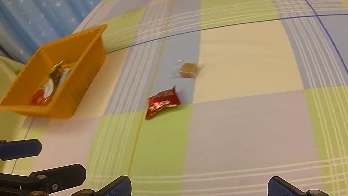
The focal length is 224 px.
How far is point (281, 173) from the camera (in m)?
0.212
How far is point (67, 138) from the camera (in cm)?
32.5
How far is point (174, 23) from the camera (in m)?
0.423
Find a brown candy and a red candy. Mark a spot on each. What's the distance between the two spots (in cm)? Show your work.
Brown candy: at (188, 70), depth: about 31.8 cm
Red candy: at (163, 103), depth: about 29.0 cm
Gap in the image plane: about 5.9 cm
Depth gap = 31.8 - 29.0 = 2.8 cm
Straight-line distance = sqrt(gap in the image plane^2 + depth gap^2) = sqrt(5.9^2 + 2.8^2) = 6.5 cm
